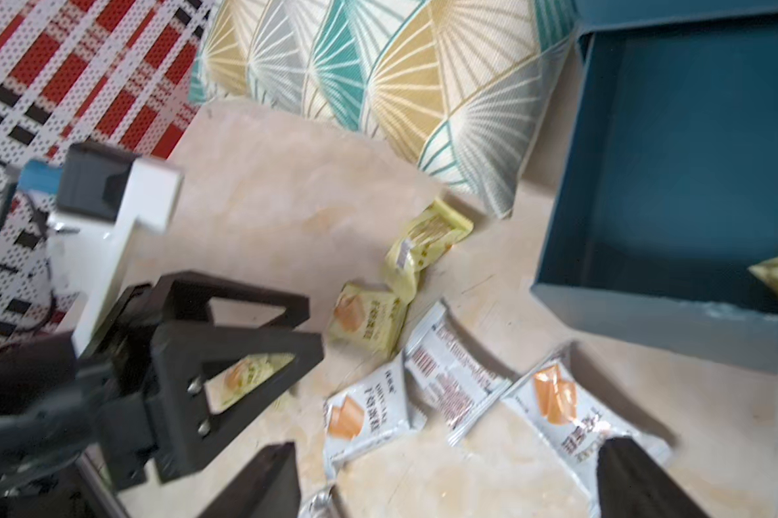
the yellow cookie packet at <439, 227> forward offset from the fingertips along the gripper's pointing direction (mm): 252
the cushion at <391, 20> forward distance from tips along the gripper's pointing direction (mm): 267
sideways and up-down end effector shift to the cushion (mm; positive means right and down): -36, -71
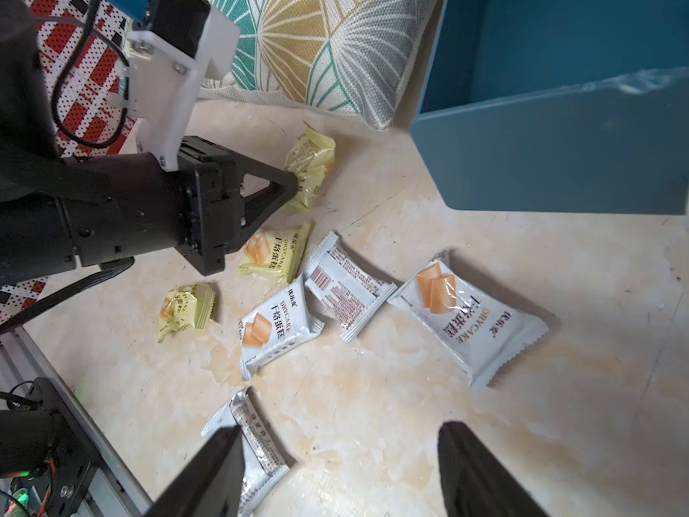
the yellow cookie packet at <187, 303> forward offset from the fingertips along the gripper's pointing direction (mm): 213
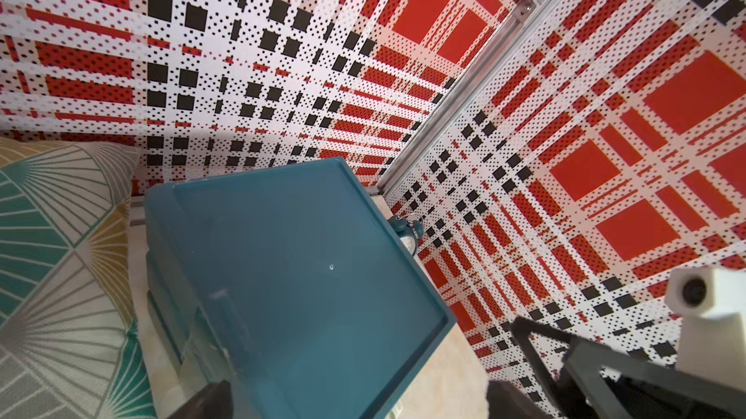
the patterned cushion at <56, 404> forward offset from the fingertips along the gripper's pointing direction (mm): 48
